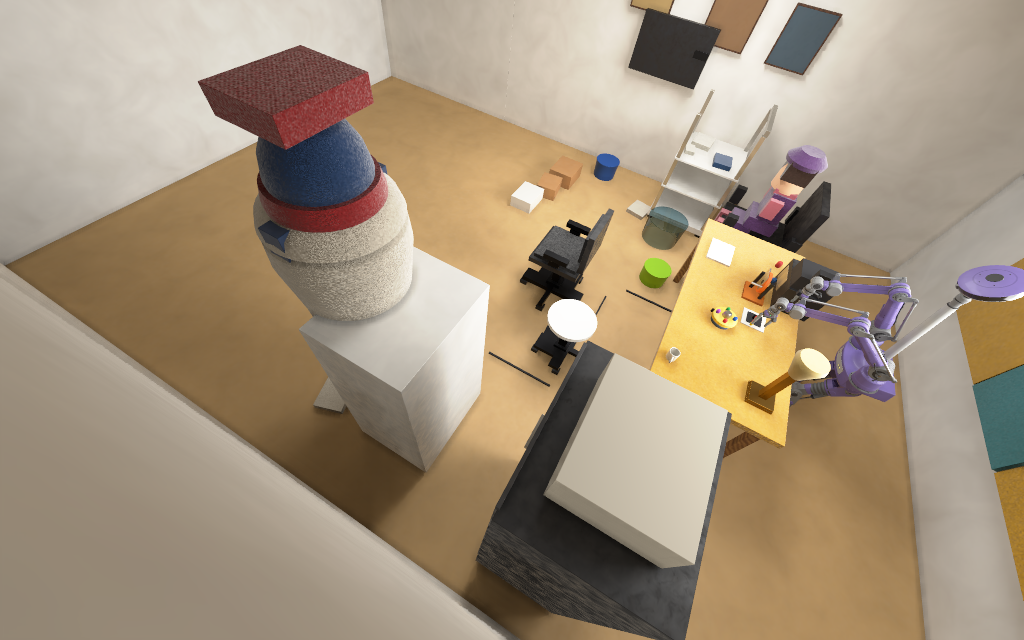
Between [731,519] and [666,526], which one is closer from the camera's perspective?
[666,526]

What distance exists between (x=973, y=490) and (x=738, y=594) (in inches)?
70.46

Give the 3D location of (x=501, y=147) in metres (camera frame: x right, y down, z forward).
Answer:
(-0.145, -2.380, 5.226)

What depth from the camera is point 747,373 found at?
2576 millimetres

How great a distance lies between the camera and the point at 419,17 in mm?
5220

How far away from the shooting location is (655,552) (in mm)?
947

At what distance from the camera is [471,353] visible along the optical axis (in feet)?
7.518

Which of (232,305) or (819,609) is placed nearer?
(819,609)

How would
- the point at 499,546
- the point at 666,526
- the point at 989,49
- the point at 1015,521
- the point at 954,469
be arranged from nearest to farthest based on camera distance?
1. the point at 666,526
2. the point at 499,546
3. the point at 1015,521
4. the point at 954,469
5. the point at 989,49

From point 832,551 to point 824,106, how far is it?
13.243 feet

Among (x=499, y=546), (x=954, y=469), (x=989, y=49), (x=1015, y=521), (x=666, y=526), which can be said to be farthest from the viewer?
(x=989, y=49)

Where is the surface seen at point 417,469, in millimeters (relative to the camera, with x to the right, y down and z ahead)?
(-673, 1064, 2696)

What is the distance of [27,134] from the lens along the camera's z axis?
3.085 metres

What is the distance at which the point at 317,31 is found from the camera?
187.01 inches

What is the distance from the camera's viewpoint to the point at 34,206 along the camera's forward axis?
130.06 inches

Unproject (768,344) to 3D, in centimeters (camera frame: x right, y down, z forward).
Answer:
(185.7, 17.7, 274.2)

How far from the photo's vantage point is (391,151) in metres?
4.900

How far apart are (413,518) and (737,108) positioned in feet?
16.662

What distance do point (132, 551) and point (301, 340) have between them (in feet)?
11.608

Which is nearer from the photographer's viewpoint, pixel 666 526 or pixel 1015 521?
pixel 666 526

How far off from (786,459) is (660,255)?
2289 millimetres

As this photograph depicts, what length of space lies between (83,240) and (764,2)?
669.0cm

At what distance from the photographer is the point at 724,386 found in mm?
2496
